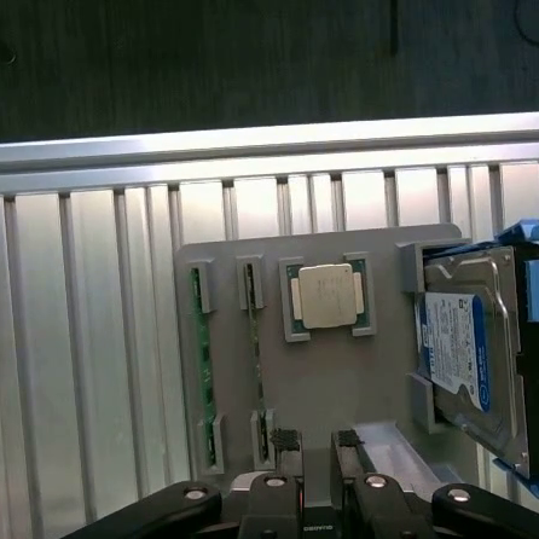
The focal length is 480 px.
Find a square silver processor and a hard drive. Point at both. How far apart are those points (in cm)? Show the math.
Square silver processor: at (328, 295), depth ≈ 33.2 cm
Hard drive: at (492, 329), depth ≈ 22.1 cm
Gap across the image ≈ 7.1 cm
Depth gap = 33.2 - 22.1 = 11.1 cm
Total distance = √(gap across the image² + depth gap²) = √(7.1² + 11.1²) = 13.2 cm
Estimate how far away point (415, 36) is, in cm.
122.6
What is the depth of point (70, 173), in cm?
34.4
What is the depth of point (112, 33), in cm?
119.2
